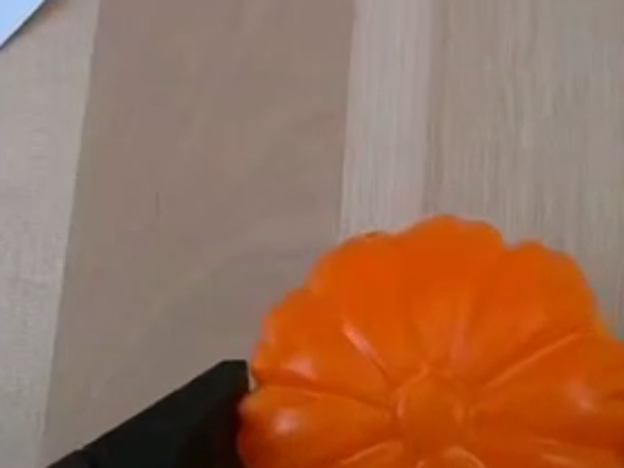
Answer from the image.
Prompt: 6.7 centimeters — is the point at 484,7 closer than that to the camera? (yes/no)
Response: No

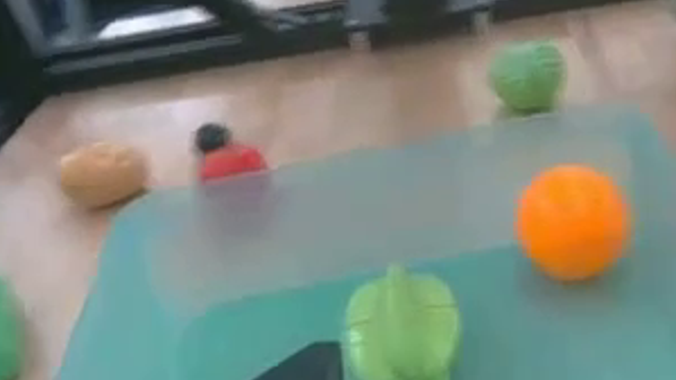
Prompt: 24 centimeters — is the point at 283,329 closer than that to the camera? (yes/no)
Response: No

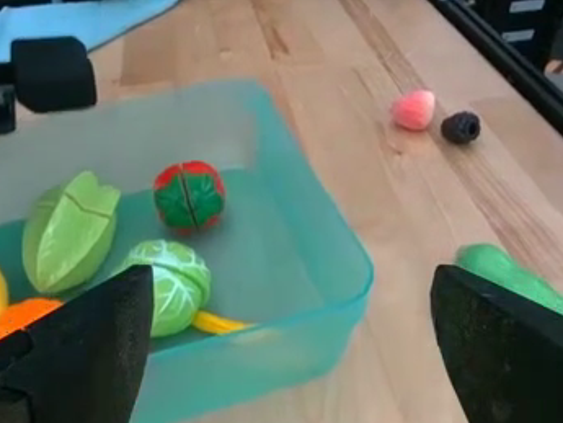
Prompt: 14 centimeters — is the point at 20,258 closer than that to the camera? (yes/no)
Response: No

